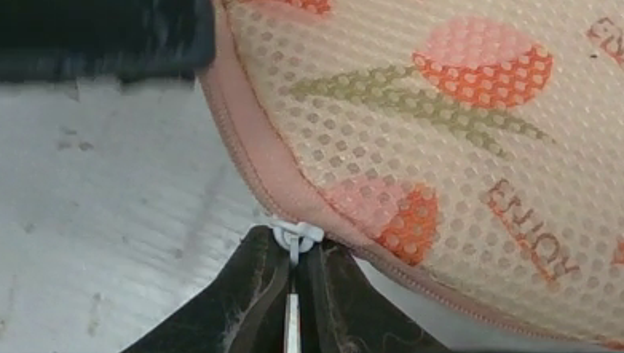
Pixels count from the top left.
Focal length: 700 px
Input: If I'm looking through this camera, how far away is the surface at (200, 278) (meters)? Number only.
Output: 0.219
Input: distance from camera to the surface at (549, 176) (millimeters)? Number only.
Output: 135
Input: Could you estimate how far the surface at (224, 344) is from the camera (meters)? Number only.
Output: 0.084
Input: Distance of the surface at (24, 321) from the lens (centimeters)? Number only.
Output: 23.6
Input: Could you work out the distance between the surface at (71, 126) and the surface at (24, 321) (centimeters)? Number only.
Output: 6.8
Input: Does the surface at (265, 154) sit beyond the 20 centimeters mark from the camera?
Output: no
